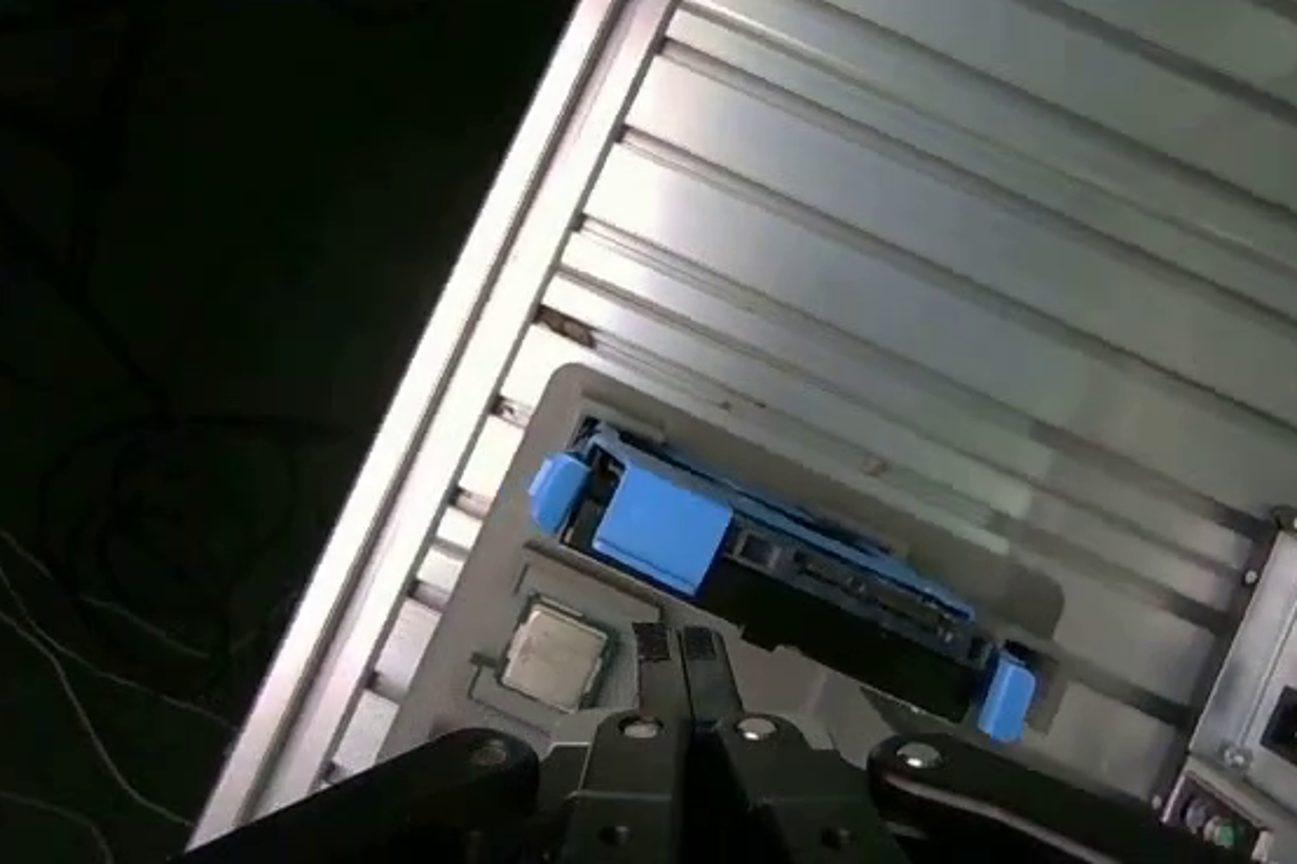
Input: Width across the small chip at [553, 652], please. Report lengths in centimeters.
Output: 3.5cm
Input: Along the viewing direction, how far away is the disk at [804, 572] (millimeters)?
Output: 211mm
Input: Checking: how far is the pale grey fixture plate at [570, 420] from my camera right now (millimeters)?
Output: 355mm
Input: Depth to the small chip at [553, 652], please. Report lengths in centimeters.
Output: 34.3cm
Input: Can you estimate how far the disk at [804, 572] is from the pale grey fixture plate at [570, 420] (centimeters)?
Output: 15.7cm
